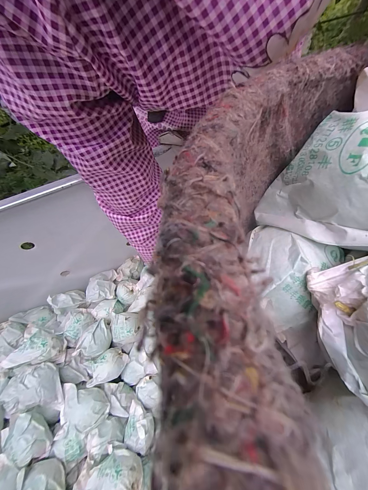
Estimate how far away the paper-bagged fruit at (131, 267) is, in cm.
71.3
